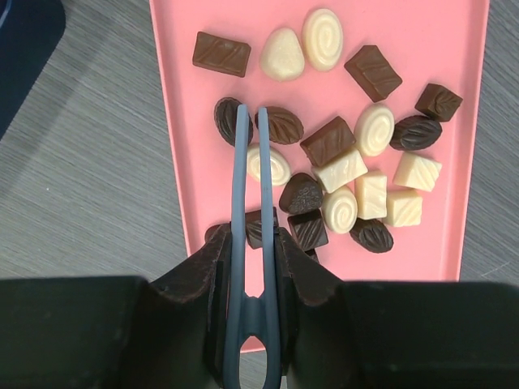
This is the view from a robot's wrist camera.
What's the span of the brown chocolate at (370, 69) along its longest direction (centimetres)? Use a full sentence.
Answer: The estimated length of the brown chocolate at (370, 69) is 3.5 cm.
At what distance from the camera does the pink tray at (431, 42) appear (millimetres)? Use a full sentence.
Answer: Relative to the camera, the pink tray at (431, 42) sits at a depth of 221 mm.
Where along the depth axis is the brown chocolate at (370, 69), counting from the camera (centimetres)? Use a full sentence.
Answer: The brown chocolate at (370, 69) appears at a camera distance of 21.0 cm.
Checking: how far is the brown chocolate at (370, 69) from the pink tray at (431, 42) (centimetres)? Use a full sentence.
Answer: The pink tray at (431, 42) lies at a distance from the brown chocolate at (370, 69) of about 5.5 cm.
